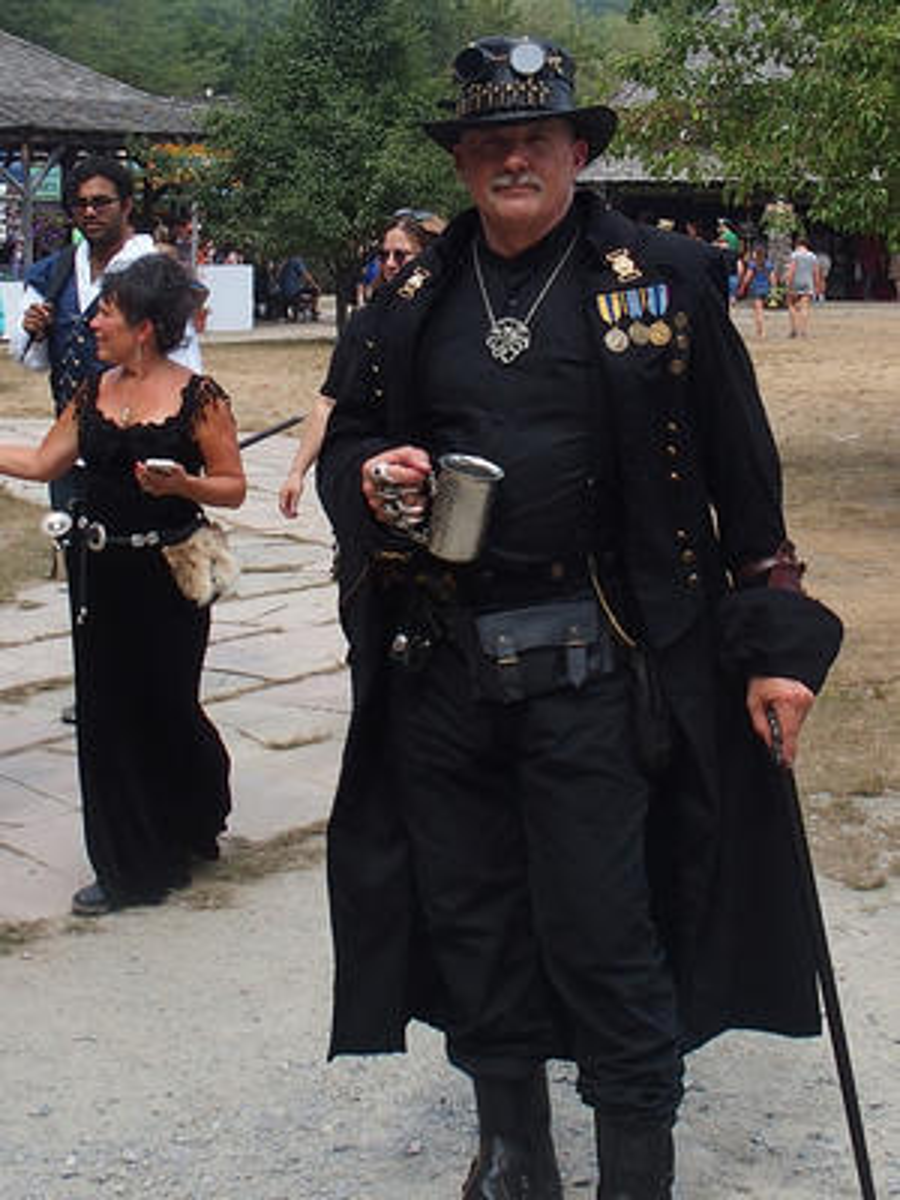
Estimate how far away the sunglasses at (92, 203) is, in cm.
280.0
